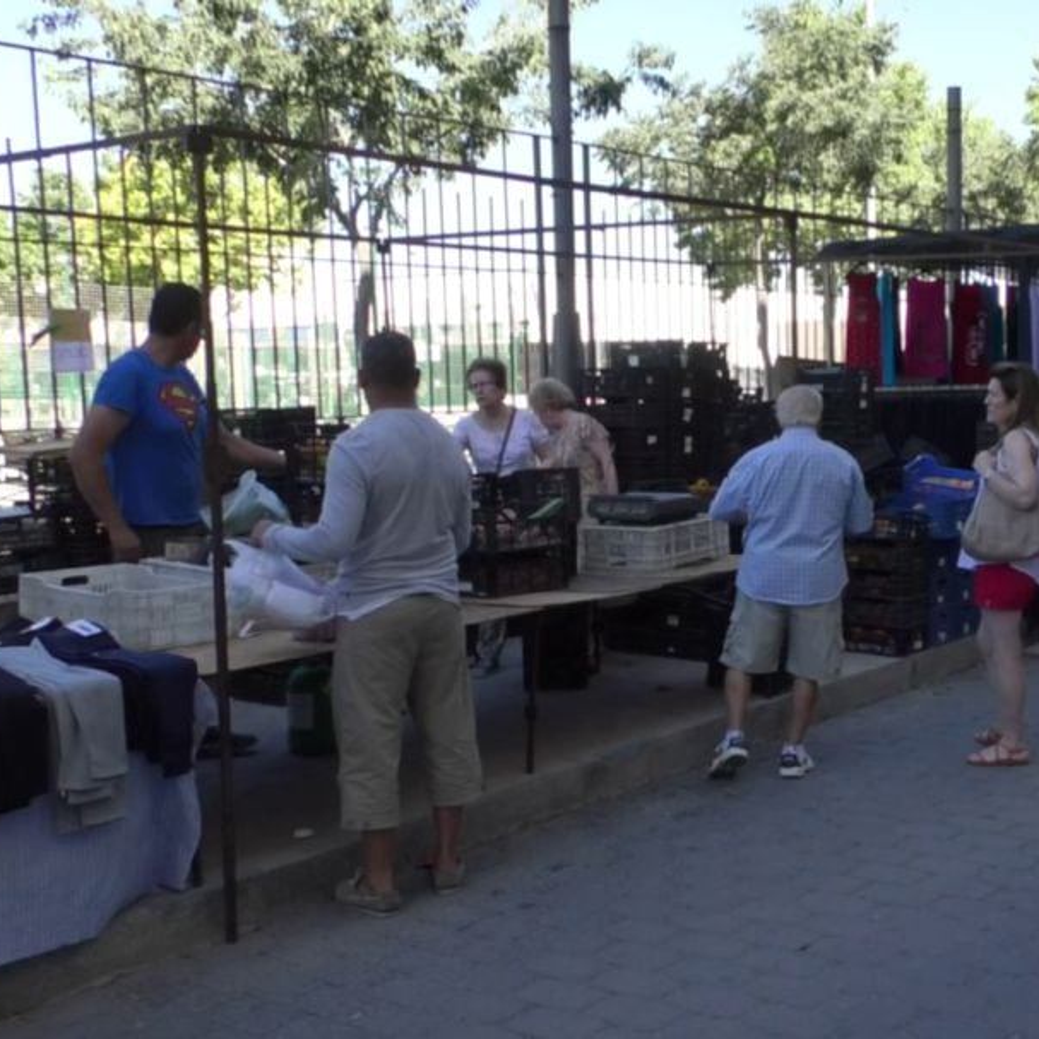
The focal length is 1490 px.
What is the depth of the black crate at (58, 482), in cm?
674.6
